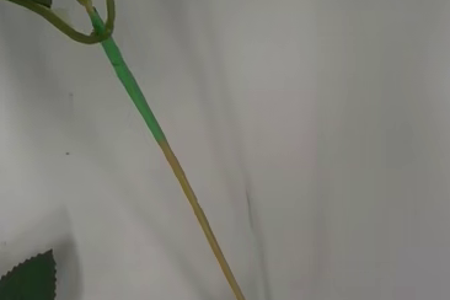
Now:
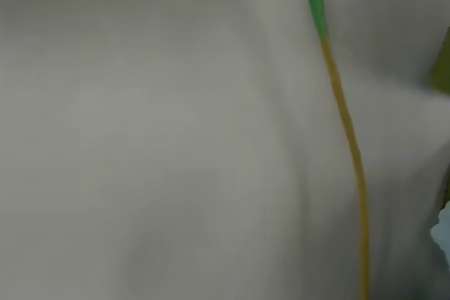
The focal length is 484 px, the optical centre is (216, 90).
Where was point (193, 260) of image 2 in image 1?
out of view
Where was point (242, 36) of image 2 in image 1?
out of view
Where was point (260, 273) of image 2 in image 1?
out of view
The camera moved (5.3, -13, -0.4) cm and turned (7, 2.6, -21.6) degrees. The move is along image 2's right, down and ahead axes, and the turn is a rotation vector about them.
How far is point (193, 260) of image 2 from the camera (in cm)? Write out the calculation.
Same point in image 1: out of view, so can't triangulate
Depth by eye ~ 17.8 cm
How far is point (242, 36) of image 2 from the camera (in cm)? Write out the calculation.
Same point in image 1: out of view, so can't triangulate
Depth by eye ~ 16.2 cm
